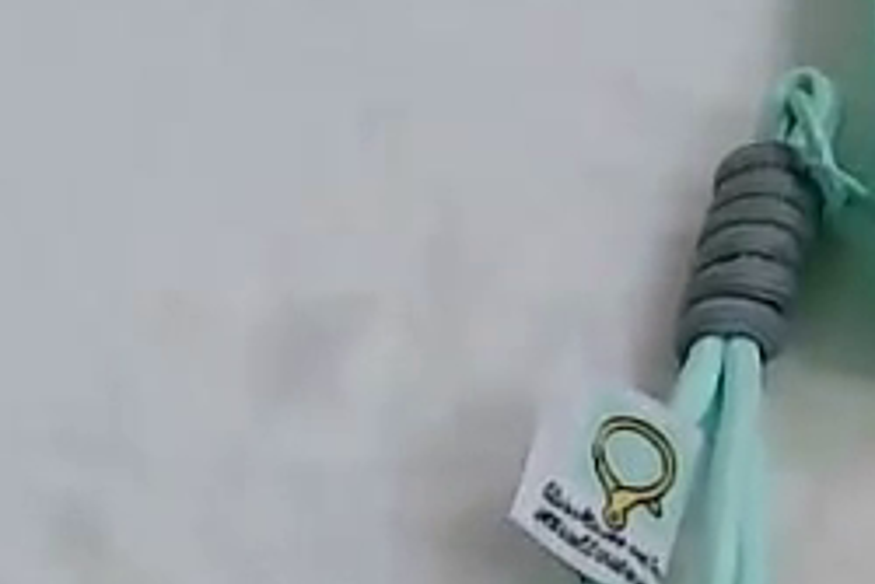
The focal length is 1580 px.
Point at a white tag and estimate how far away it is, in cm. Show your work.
Location: (610, 466)
Edge pixels: (577, 573), (636, 394)
Size in pixels = √((636 − 577)² + (573 − 394)²) = 188 px
True size ≈ 2.7 cm
Distance = focal length × true size ÷ size in pixels = 1580 × 2.7 ÷ 188 = 22.7 cm
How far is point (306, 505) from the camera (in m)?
0.232
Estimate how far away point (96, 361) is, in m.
0.248
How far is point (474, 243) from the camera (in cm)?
25.3
